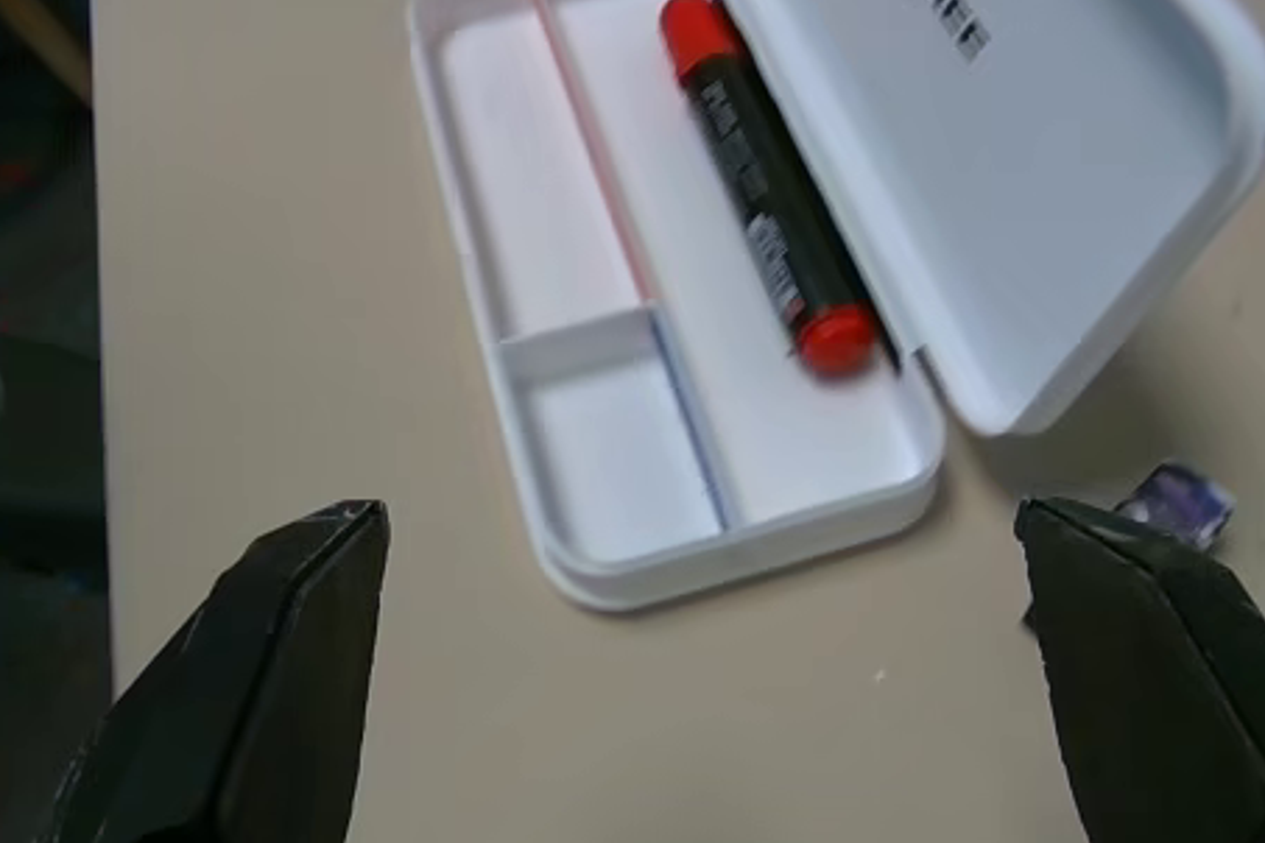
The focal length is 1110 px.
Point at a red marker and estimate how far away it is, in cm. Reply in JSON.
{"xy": [797, 255], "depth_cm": 25.1}
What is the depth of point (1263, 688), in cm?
8.4
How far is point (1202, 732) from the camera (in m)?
0.085
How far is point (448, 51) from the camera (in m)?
0.330
